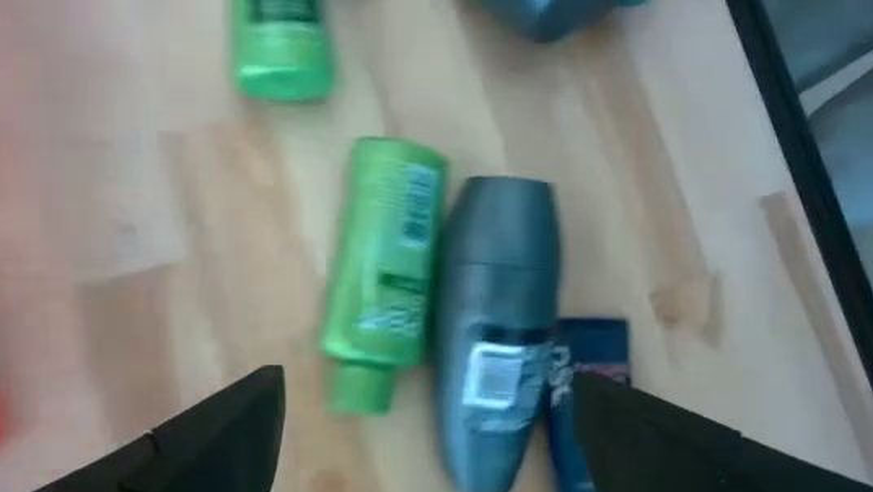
Input: Ignore everything else; how wide is the green bottle at (375, 323) in centimeters?
Output: Roughly 3.8 centimetres.
Input: The green bottle at (375, 323) — how long is it in centimeters?
Output: 10.7 centimetres or so.
